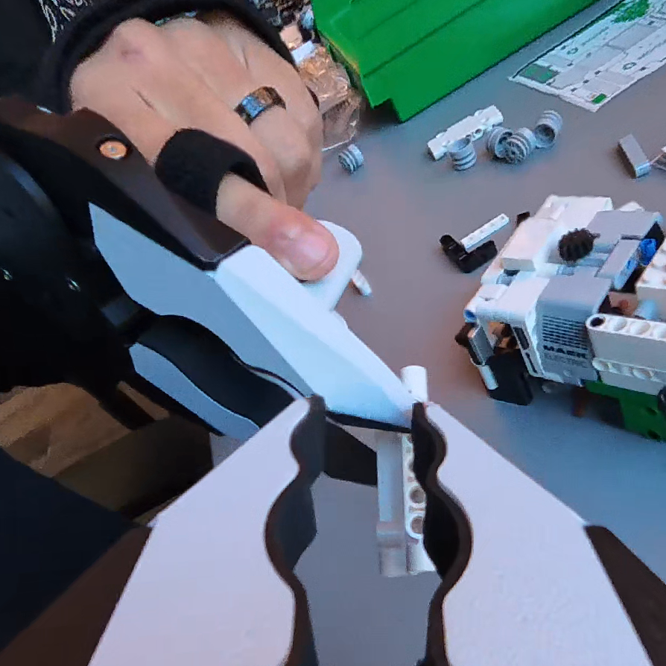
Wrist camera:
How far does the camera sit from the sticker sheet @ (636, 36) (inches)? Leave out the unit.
19.0
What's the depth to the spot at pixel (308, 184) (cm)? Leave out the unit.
23.2
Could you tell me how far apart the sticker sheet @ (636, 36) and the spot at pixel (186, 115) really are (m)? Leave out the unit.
0.412
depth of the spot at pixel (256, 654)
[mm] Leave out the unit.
67
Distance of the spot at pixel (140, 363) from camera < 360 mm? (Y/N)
Y
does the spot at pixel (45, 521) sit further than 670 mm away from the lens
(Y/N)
N
